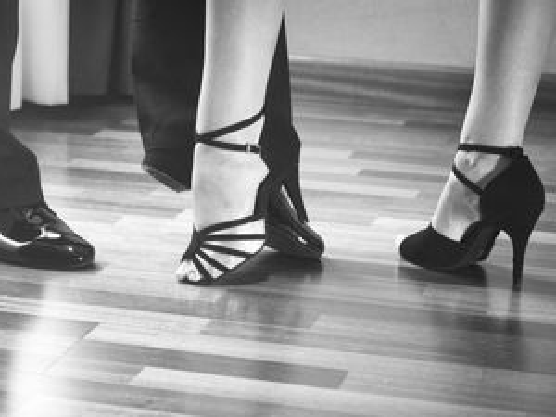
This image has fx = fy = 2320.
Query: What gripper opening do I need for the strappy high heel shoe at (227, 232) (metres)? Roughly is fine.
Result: 0.1 m
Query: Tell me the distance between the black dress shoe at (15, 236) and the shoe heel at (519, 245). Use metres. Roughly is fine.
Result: 0.6 m
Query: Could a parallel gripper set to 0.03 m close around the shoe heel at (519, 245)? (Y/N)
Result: Y
